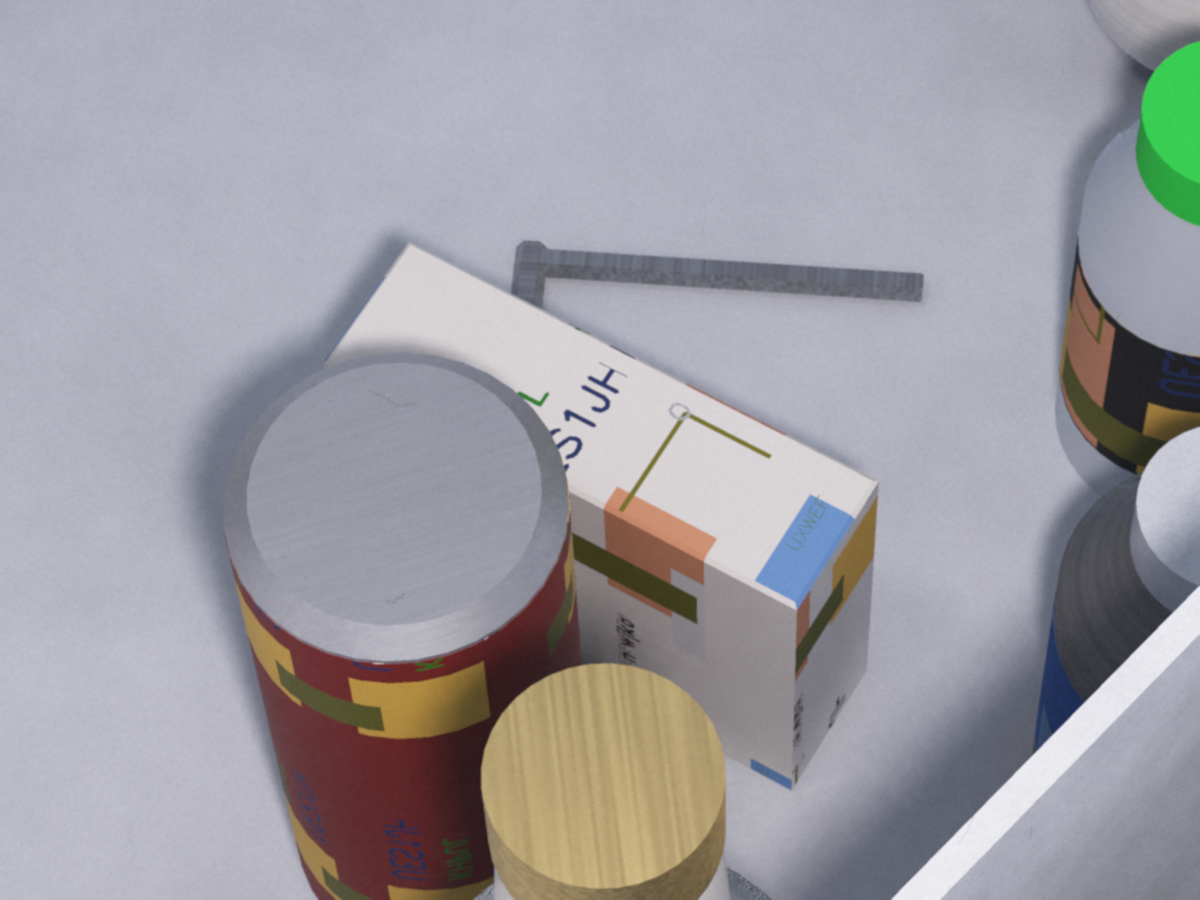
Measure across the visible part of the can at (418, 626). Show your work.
Physical size: about 5.2 cm
Endpoints: (249, 639), (577, 615)
Size in pixels = sqrt((577 - 249)^2 + (639 - 615)^2) = 329 px
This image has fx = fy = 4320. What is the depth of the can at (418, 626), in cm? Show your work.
Depth = focal length * physical size / size in pixels = 4320 * 5.2 / 329 = 68.3 cm
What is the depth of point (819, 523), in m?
0.717
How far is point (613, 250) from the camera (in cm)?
83.1
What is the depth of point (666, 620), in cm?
74.4
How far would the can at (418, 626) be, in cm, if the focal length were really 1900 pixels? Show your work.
Depth = focal length * physical size / size in pixels = 1900 * 5.2 / 329 = 30.0 cm
